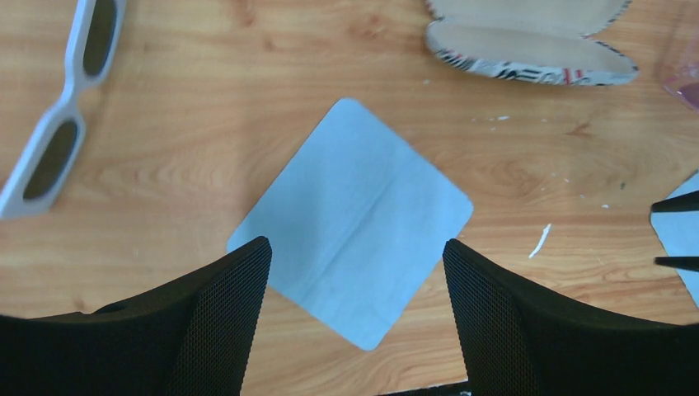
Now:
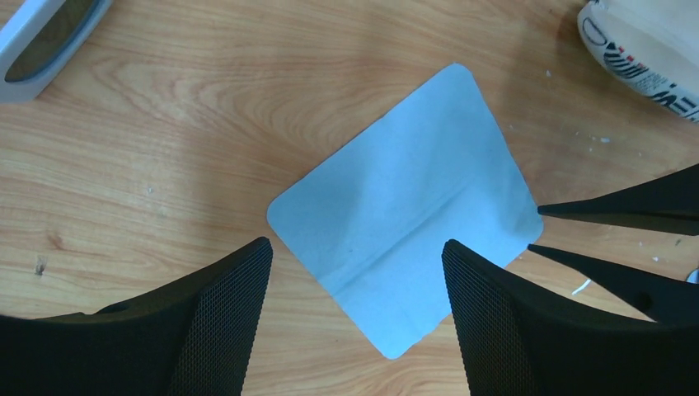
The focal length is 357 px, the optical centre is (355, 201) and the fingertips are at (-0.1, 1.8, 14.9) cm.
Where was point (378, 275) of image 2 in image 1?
[336, 278]
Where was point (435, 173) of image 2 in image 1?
[355, 184]
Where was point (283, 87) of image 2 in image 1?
[213, 155]
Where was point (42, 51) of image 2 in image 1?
[47, 176]
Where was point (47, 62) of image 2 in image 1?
[53, 181]
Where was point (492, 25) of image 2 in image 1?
[363, 62]
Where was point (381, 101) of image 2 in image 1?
[291, 142]
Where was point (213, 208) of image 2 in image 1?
[185, 254]
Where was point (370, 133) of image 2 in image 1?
[290, 168]
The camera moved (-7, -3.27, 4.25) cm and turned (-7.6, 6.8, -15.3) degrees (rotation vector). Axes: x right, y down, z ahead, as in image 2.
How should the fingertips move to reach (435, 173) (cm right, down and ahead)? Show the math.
Match in image 1: (355, 184)
Lens distortion: small
Corrected for the turn = (355, 184) rotated by (7.6, -6.8, 15.3) degrees = (324, 131)
Disparity in x = 324 − 435 = -111 px
Pixels from centre = 324 − 355 = -31 px
Depth = (focal length × move right − pixels from centre × move ahead) ÷ disparity = (357 × (-7) − (-31) × 4.25) ÷ (-111) = (-2499 − (-131.75)) ÷ (-111) = -2367.25 ÷ (-111) = 21.3 cm
Right of the camera = (x − centre x) × depth ÷ focal length = (435 − 355) × 21.3 ÷ 357 = 4.8 cm
Down from the camera = (y − centre y) × depth ÷ focal length = (173 − 201) × 21.3 ÷ 357 = -1.7 cm
Offset = (right, down, depth) − fingertips = (4.8, -1.7, 21.3) − (-0.1, 1.8, 14.9) = (4.9, -3.5, 6.4) cm
Is that point where the fingertips would close? no
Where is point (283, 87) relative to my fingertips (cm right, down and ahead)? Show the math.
Match in image 1: (213, 155)
Lens distortion: small
Corrected for the turn = (213, 155) rotated by (7.6, -6.8, 15.3) degrees = (182, 57)
Disparity in x = 182 − 283 = -101 px
Pixels from centre = 182 − 355 = -173 px
Depth = (focal length × move right − pixels from centre × move ahead) ÷ disparity = (357 × (-7) − (-173) × 4.25) ÷ (-101) = (-2499 − (-735.25)) ÷ (-101) = -1763.75 ÷ (-101) = 17.5 cm
Right of the camera = (x − centre x) × depth ÷ focal length = (283 − 355) × 17.5 ÷ 357 = -3.5 cm
Down from the camera = (y − centre y) × depth ÷ focal length = (87 − 201) × 17.5 ÷ 357 = -5.6 cm
Offset = (right, down, depth) − fingertips = (-3.5, -5.6, 17.5) − (-0.1, 1.8, 14.9) = (-3.4, -7.4, 2.6) cm
Is that point where the fingertips would close? no
